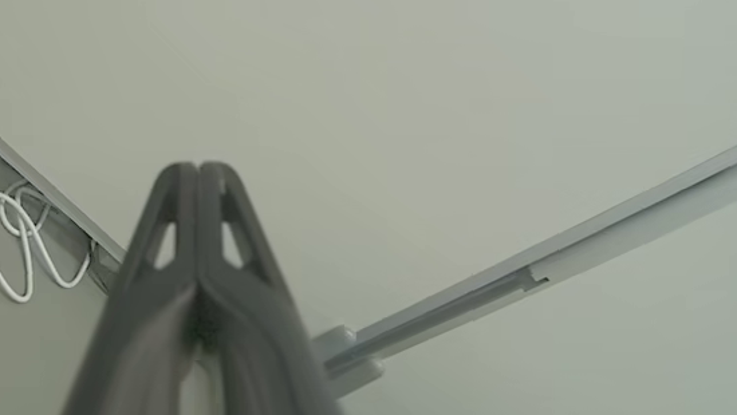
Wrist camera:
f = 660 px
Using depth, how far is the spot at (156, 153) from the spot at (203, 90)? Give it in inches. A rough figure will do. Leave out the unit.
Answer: 4
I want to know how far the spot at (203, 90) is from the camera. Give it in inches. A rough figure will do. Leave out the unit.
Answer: 29
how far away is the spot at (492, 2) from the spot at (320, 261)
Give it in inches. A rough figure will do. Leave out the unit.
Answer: 16
